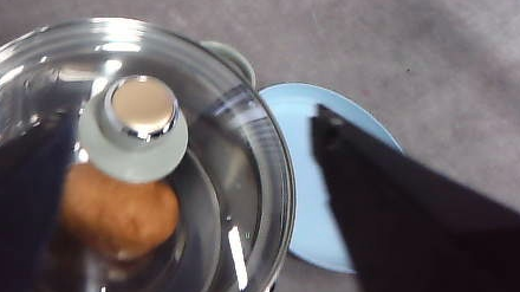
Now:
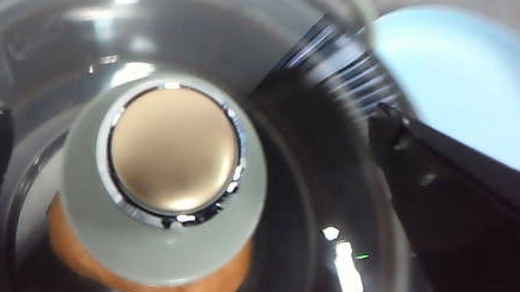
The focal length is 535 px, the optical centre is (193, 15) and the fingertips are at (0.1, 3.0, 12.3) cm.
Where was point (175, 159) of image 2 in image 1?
[144, 108]
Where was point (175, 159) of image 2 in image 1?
[144, 108]
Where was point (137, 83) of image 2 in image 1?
[122, 79]
